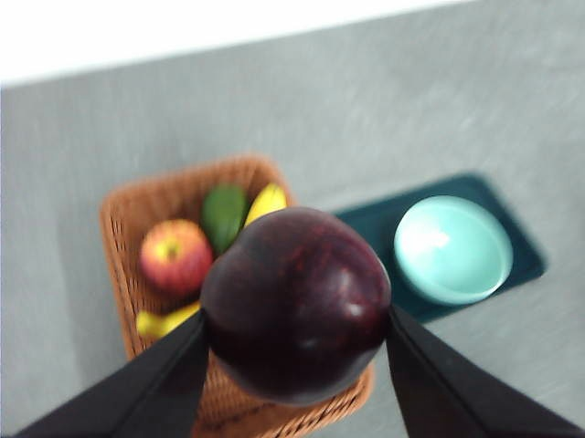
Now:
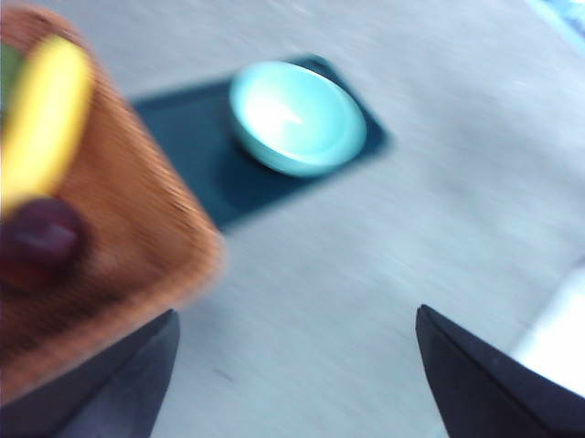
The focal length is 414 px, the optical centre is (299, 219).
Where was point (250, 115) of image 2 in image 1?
[407, 241]
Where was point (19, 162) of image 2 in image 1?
hidden
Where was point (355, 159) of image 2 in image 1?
[504, 285]
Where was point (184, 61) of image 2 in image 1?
[355, 182]
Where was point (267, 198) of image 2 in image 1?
[414, 317]
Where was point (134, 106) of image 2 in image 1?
hidden
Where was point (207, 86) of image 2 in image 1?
[372, 206]
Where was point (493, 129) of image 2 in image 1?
out of view
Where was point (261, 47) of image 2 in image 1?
[424, 165]
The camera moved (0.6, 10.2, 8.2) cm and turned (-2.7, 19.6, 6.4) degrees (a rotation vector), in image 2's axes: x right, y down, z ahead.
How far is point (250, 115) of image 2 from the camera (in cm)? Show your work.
In image 1: (407, 241)
Lens distortion: small
With the camera's turn undone = (407, 241) rotated by (2.7, -19.6, -6.4) degrees = (264, 217)
Parallax in y = 217 − 115 = 102 px
Pixels from centre = 217 − 219 = -2 px
Depth = (focal length × move down − pixels from centre × move ahead) / parallax = (414 × 10.2 − (-2) × 8.2) / 102 = (4222.8 − (-16.4)) / 102 = 4239.2 / 102 = 41.6 cm
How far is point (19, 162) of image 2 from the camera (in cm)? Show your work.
In image 1: hidden, so can't triangulate
Depth ≈ 28.5 cm
